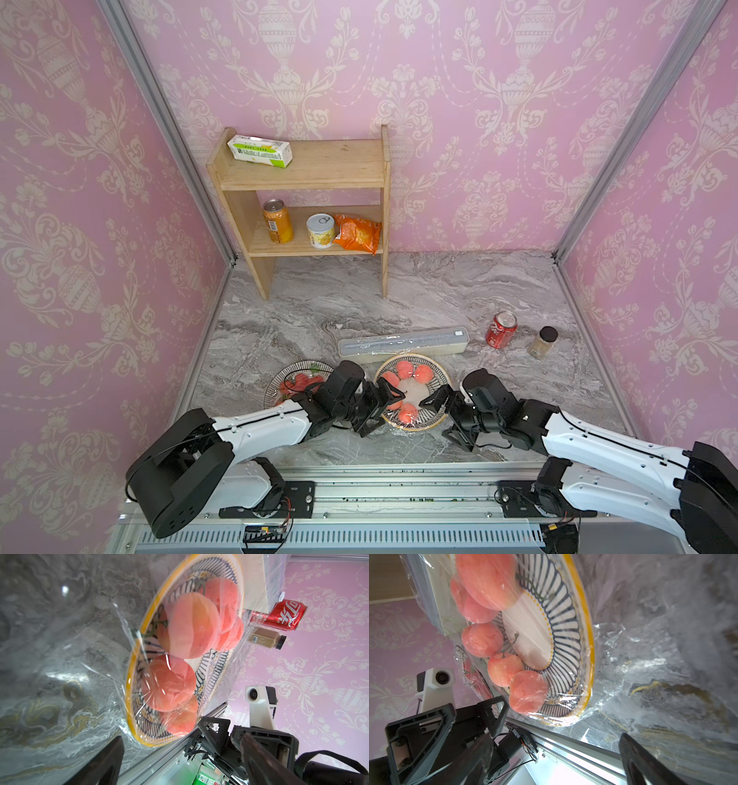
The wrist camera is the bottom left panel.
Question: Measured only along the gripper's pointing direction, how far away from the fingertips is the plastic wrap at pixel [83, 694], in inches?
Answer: 0.6 inches ahead.

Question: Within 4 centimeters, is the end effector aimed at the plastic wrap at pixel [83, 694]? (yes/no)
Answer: no

